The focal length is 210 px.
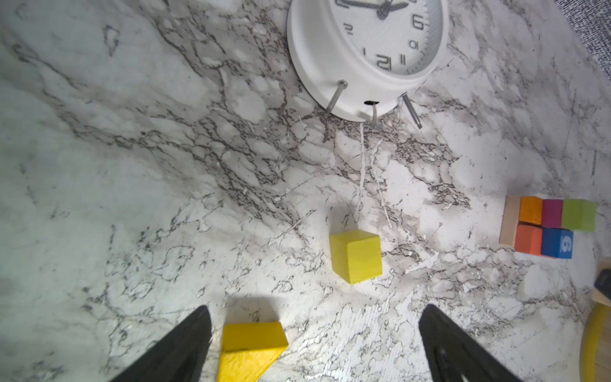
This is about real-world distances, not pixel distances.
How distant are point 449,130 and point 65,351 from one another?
344mm

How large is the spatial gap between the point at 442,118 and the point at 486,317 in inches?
9.03

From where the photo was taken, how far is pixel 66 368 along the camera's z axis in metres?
0.12

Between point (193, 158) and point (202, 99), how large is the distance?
1.52 inches

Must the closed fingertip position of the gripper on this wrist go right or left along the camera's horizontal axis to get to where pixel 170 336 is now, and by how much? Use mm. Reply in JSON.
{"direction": "left", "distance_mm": 50}

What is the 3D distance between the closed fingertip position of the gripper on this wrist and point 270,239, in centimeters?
8.0

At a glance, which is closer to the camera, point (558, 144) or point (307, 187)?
point (307, 187)

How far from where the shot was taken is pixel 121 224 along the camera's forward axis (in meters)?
0.13

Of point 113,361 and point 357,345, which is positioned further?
point 357,345

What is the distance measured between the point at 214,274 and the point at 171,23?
0.16 m

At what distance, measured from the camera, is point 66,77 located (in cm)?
12.1

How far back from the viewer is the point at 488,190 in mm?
257

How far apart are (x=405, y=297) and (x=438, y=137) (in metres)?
0.16

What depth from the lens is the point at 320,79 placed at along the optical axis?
155 millimetres

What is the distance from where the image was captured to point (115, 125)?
5.09 inches

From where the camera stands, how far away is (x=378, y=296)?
0.20m

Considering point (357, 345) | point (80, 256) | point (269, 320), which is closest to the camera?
point (80, 256)

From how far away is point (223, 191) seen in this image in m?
0.15

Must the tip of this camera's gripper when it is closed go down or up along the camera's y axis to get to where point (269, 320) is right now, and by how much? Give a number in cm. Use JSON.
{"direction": "down", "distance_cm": 3.8}

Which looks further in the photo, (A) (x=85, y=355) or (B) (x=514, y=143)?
(B) (x=514, y=143)

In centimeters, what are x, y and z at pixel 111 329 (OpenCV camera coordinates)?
(-12.4, 7.5, 13.0)

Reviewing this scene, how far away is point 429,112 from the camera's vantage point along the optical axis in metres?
0.22

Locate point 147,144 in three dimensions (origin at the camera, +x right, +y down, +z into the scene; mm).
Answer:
(-106, -31, 135)

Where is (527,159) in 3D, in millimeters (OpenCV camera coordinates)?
(285, -46, 286)

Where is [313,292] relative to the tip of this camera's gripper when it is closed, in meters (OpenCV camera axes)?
(0.000, 0.024, 0.084)

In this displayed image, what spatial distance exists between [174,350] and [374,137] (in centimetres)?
19.1

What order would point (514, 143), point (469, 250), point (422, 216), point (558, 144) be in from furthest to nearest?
point (558, 144), point (514, 143), point (469, 250), point (422, 216)
